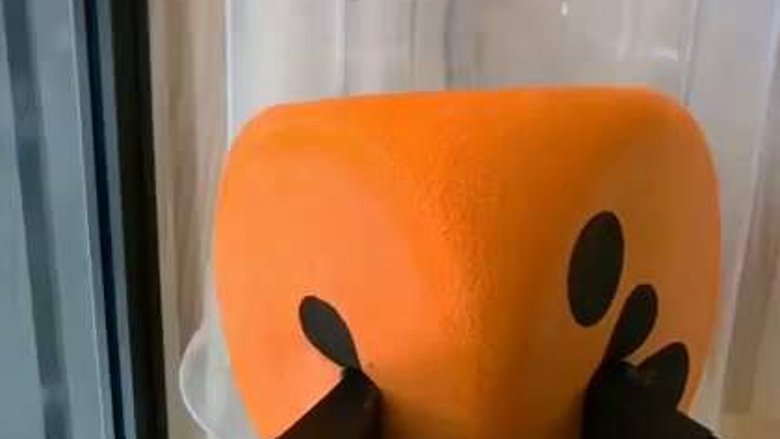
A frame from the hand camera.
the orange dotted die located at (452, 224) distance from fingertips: 4.0 centimeters.
